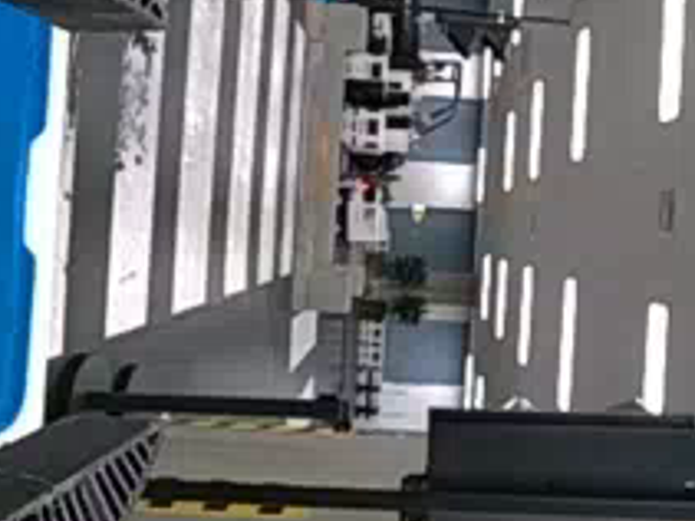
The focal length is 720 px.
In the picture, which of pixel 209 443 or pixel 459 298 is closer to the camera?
pixel 209 443

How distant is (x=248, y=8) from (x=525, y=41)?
21.131 feet

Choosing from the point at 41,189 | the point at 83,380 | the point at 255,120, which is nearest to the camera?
the point at 41,189

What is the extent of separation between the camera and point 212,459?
2824mm

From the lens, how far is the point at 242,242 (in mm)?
4766

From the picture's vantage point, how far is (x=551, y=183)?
25.379 ft

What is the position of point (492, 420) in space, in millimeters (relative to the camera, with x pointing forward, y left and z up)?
(1832, -378, -412)

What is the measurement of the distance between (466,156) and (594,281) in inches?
305.54

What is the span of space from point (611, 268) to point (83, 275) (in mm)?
4120

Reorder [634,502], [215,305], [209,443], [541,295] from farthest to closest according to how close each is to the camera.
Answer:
[541,295], [215,305], [209,443], [634,502]

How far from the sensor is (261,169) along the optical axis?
17.146 feet

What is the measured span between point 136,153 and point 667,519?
2.241 m

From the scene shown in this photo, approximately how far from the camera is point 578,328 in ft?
20.732

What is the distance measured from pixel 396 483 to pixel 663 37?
3454 millimetres

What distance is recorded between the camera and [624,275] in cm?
508.1

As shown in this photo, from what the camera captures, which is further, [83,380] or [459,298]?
[459,298]

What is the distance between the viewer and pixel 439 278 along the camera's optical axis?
44.164 feet

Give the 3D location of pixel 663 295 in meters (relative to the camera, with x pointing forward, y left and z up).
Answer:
(4.276, -1.974, -0.218)

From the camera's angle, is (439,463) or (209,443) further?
(209,443)

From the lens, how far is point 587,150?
6339 millimetres

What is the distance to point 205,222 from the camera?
387.7cm

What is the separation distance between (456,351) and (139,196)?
10.937 meters

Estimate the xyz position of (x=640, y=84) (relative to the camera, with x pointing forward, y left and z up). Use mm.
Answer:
(4974, -2152, 1295)
